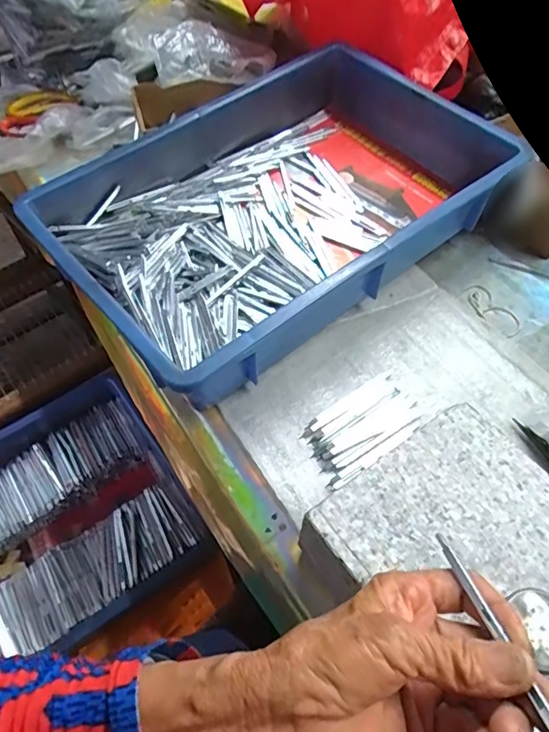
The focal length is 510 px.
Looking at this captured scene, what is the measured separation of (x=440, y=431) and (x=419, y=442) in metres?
0.017

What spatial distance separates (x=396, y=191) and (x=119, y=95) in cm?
41.6

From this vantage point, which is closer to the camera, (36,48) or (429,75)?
(429,75)

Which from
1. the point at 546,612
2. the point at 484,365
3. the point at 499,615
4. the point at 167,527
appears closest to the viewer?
the point at 499,615

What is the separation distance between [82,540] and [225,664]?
435 millimetres

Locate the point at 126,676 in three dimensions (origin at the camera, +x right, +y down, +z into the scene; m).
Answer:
(-0.066, 0.137, 0.223)

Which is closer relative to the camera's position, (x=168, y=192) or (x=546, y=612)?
(x=546, y=612)

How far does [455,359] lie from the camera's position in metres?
0.467

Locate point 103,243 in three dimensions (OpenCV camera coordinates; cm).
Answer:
(-17.4, -12.5, 51.7)

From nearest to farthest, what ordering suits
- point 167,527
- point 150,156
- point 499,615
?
point 499,615 < point 150,156 < point 167,527

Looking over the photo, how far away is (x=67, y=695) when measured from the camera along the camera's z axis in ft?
0.742

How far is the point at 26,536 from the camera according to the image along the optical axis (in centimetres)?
64.3

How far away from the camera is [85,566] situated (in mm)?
577

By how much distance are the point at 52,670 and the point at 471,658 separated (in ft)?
0.620

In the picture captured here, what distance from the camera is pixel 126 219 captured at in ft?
1.773

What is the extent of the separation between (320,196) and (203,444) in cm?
32.0

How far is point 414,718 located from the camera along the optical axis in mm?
215

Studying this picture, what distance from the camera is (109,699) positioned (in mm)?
219

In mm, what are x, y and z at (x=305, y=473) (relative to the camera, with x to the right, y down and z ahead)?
(25, 85, 402)

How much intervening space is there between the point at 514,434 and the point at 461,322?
122mm

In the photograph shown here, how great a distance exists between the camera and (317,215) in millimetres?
567

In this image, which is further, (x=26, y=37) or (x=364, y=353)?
(x=26, y=37)

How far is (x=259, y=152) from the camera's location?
0.613m
